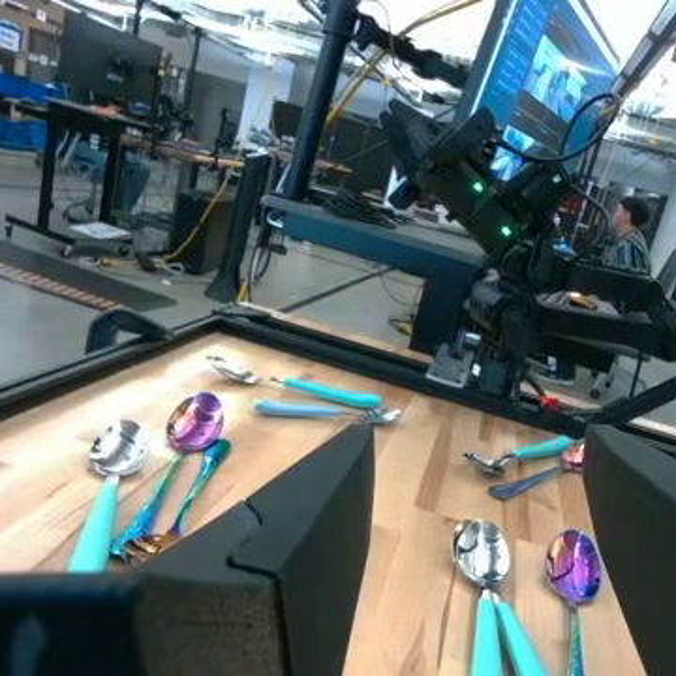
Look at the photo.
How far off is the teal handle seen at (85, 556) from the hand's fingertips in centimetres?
31.9
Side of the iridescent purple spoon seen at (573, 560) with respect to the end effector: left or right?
right
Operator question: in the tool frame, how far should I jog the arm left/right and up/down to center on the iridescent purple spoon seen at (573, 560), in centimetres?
right: 9.9, down: 25.2
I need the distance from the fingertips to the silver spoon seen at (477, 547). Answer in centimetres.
35.7
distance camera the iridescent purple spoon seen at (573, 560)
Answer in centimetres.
45.4
